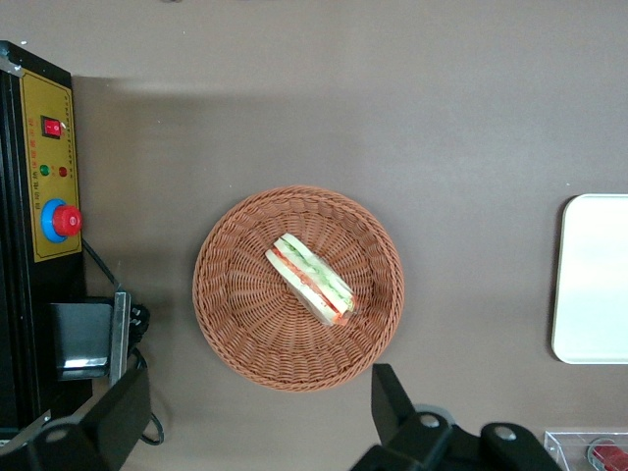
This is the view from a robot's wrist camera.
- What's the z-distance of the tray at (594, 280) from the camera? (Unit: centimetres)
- It's 58.6 cm away.
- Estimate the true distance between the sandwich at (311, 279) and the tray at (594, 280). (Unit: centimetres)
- Approximately 44.8 cm.
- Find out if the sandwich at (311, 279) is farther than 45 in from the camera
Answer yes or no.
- No
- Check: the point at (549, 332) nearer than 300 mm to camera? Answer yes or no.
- No
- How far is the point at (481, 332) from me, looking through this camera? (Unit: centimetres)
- 59.9 cm from the camera.
